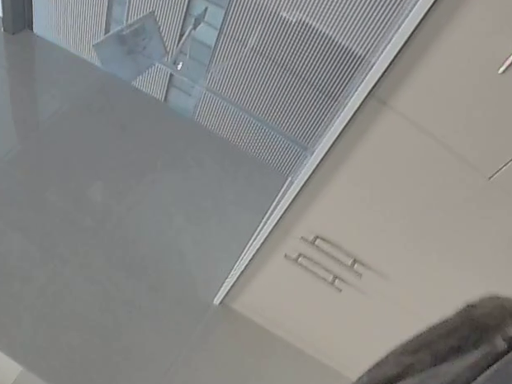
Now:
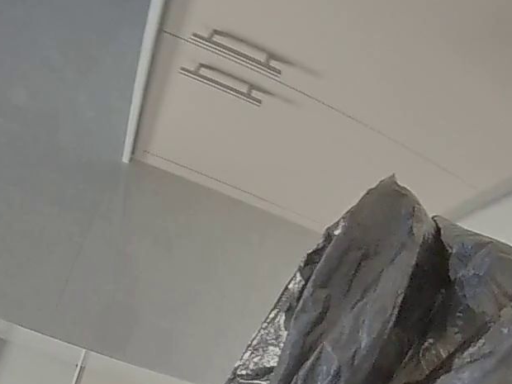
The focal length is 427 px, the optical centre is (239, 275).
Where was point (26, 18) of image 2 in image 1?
[149, 160]
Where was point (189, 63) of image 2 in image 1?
[291, 251]
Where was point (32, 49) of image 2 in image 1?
[152, 189]
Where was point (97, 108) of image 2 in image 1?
[198, 253]
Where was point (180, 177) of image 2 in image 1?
[257, 324]
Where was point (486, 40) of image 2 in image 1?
out of view
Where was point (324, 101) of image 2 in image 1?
[389, 298]
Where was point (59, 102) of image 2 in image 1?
[169, 242]
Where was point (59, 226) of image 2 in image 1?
[154, 347]
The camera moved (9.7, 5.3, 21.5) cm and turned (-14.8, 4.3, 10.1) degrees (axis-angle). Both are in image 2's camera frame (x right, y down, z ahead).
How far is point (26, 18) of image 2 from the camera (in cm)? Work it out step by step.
Match in image 1: (149, 160)
Lens distortion: too large to triangulate
Estimated depth ≈ 96.1 cm
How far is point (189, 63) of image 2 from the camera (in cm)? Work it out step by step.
Match in image 1: (291, 251)
Lens distortion: too large to triangulate
Estimated depth ≈ 66.0 cm
